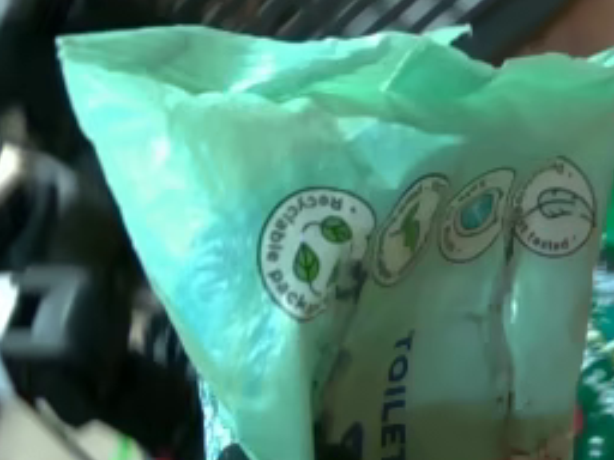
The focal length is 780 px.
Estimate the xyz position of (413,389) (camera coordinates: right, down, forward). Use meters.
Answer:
(0.014, 0.020, 0.100)

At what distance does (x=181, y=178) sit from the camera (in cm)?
8.5

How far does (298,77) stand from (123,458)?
487 mm

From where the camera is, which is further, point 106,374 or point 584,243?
point 106,374

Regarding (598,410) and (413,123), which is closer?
(413,123)

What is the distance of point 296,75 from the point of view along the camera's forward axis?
0.091m

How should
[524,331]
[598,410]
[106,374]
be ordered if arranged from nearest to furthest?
1. [524,331]
2. [598,410]
3. [106,374]

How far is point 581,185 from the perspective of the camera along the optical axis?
10.1cm

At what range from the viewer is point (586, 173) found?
10.1cm

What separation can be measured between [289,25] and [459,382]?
18.93 inches

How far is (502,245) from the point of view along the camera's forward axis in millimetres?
101

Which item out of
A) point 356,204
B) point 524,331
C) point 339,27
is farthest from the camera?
point 339,27

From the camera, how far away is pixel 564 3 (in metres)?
0.574

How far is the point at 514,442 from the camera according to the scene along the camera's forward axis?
0.362 ft

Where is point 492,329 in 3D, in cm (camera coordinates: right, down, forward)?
(2.5, 1.3, 10.5)

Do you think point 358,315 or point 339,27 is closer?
point 358,315

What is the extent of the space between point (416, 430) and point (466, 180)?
3.3cm

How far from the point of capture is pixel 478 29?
1.912 ft

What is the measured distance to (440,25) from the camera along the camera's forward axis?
0.572m

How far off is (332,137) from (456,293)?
2.9 centimetres

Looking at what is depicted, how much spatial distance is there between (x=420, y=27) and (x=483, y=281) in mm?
499

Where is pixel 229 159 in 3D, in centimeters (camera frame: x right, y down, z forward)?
(-0.8, -0.8, 8.3)
